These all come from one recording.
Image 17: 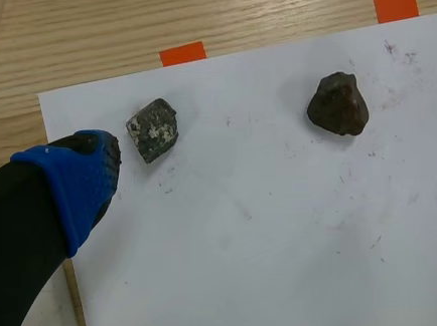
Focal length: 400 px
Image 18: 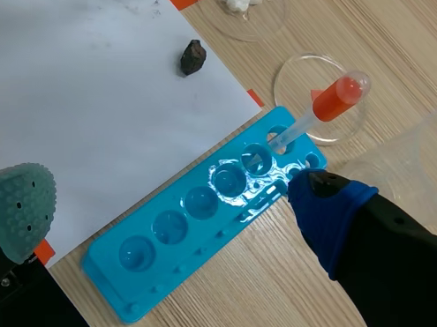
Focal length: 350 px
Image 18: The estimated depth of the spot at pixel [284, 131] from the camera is 0.207 m.
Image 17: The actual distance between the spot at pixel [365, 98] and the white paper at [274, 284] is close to 0.096 m.
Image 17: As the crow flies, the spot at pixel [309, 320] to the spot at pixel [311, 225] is 0.044 m.
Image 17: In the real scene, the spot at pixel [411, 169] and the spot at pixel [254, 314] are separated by 0.099 m, point to point.
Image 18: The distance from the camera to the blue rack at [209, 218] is 0.196 m.
